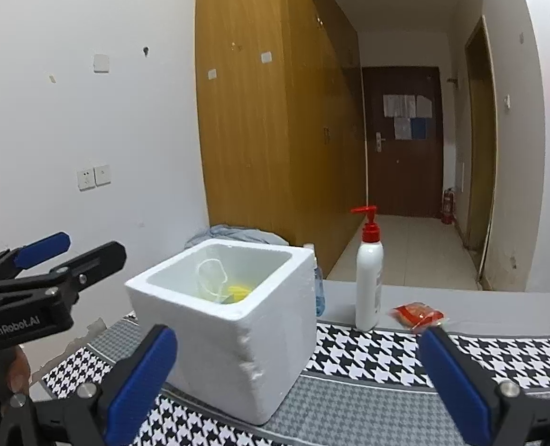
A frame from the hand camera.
Input: Range to the point at (190, 52)?
a. 2.89 meters
b. 1.52 meters
Output: b
Input: What's the distance from my viewpoint to the small red packet located at (418, 316)?
a. 1.76 meters
b. 0.85 meters
c. 0.41 meters
d. 0.20 meters
Output: c
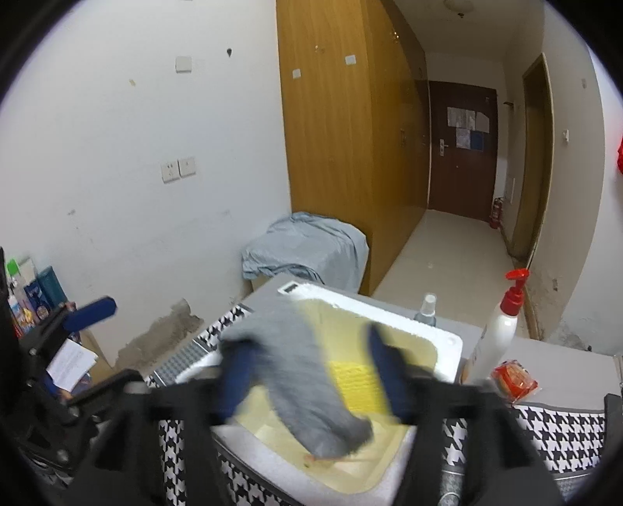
Input: Range to the small spray bottle located at (426, 311)?
a. 0.10 meters
b. 0.16 meters
c. 0.28 meters
Output: c
Input: What's the distance from my viewpoint to the pump bottle located at (502, 335)?
a. 0.28 meters
b. 0.20 meters
Output: b
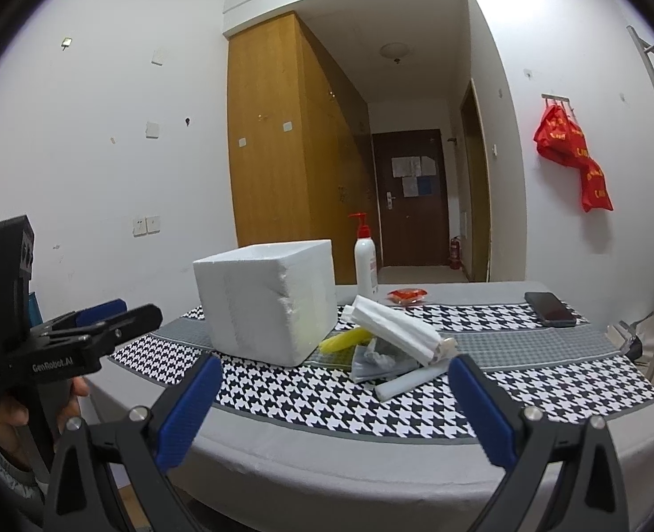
Input: Range to the white foam box located at (268, 301)?
a. 0.20 meters
b. 0.63 meters
c. 0.36 meters
Output: c
Input: What's the distance from my viewpoint to the point at (291, 216)?
a. 0.59 meters
b. 1.01 meters
c. 1.71 meters
d. 2.90 meters
Output: c
